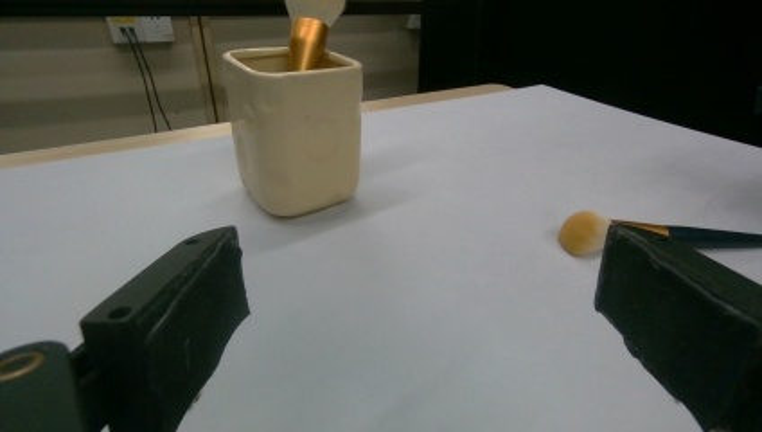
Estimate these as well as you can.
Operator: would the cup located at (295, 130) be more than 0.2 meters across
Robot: No.
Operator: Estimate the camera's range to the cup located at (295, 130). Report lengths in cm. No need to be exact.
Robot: The depth of the cup located at (295, 130) is 26 centimeters.
